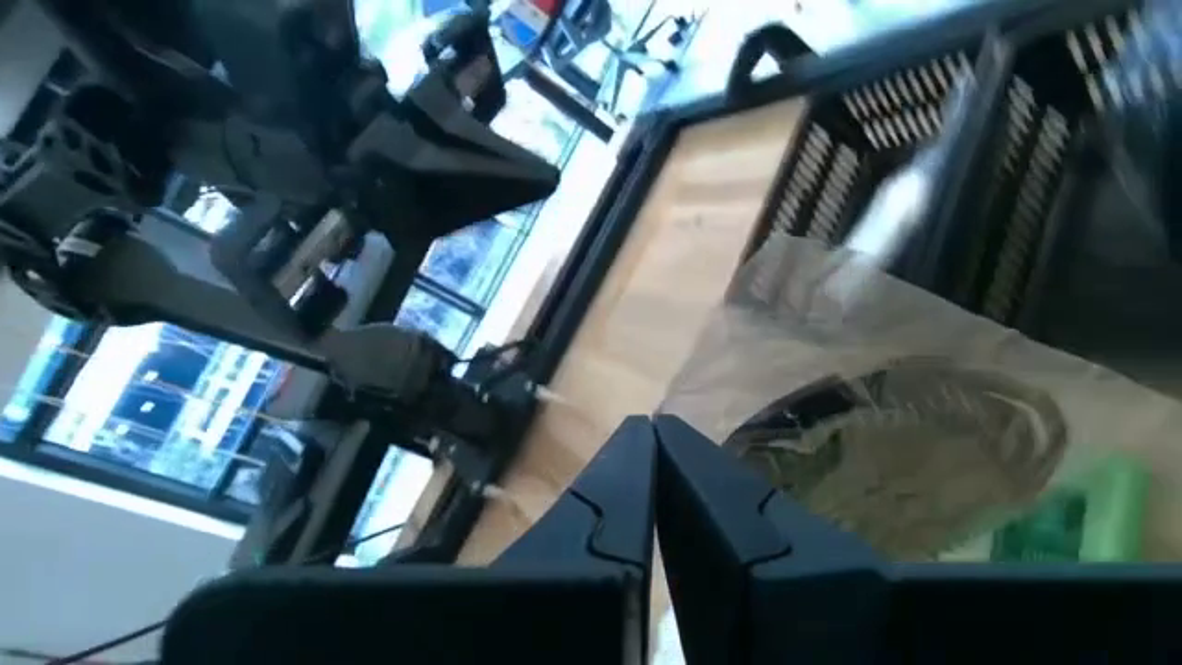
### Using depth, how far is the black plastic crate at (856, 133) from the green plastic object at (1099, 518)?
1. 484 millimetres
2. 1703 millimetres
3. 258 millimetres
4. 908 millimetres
3. 258 millimetres

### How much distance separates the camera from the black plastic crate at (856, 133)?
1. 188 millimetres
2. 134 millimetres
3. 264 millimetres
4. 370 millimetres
4. 370 millimetres

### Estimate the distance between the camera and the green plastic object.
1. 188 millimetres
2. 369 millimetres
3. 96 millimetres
1. 188 millimetres

